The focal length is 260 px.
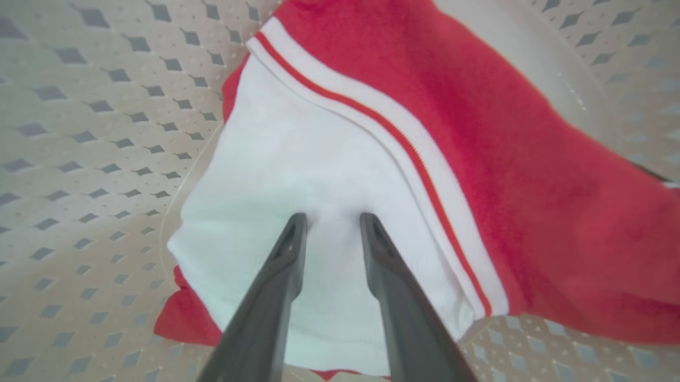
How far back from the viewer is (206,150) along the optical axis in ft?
0.50

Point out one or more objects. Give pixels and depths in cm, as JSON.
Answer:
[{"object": "basket", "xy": [80, 105], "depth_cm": 8.6}]

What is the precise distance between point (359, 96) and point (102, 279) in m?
0.16

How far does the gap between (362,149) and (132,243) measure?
141 millimetres

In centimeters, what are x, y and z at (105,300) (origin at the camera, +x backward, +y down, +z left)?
(-12.7, 5.0, 12.0)

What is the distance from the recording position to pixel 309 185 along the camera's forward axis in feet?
0.40

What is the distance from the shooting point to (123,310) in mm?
133

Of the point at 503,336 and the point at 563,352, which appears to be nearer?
the point at 563,352

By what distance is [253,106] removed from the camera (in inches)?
4.96

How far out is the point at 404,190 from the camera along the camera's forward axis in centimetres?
12.1

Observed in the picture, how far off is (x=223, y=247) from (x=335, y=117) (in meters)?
0.08

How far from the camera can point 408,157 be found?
0.386 ft

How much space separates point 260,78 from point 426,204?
0.10 metres

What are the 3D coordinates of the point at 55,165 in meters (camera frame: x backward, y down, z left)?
(-0.090, -0.014, 0.107)

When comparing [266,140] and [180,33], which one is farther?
[266,140]

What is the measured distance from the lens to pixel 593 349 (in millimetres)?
103

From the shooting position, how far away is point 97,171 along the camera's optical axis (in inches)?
4.26
